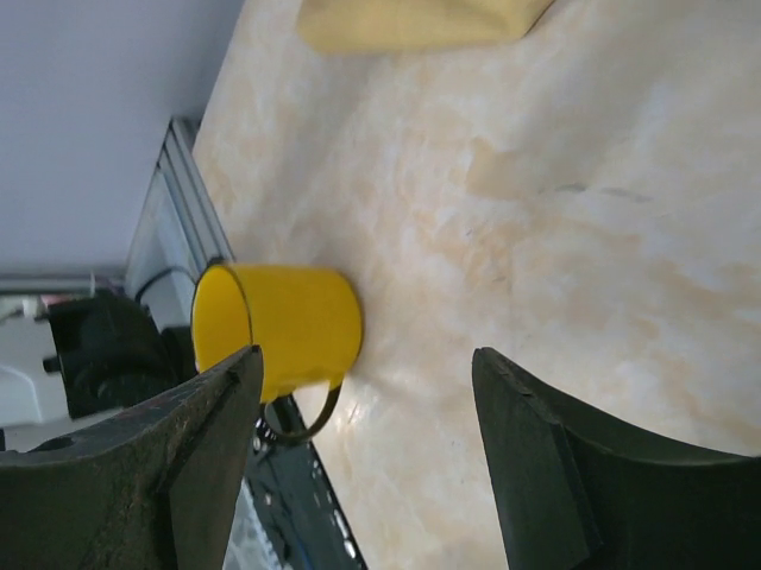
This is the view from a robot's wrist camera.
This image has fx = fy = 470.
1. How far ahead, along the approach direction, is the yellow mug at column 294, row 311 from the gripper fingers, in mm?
86 millimetres ahead.
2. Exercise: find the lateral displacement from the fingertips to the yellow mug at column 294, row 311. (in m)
0.047 metres to the left to line up with the yellow mug at column 294, row 311.
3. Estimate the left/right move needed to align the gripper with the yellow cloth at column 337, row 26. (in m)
0.021 metres to the left, approximately.
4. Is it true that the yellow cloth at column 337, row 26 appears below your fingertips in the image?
No.
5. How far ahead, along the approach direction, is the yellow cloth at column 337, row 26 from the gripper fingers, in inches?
8.3 inches more.
